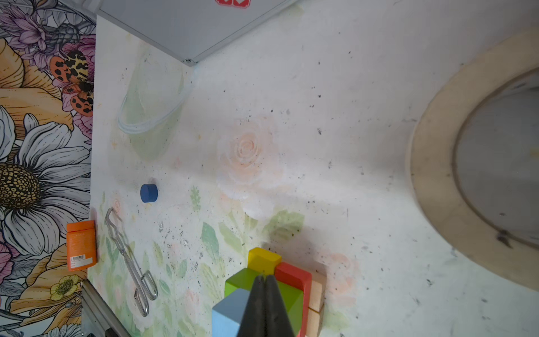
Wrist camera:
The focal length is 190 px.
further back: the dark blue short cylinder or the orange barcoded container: the orange barcoded container
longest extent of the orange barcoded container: 10.9cm
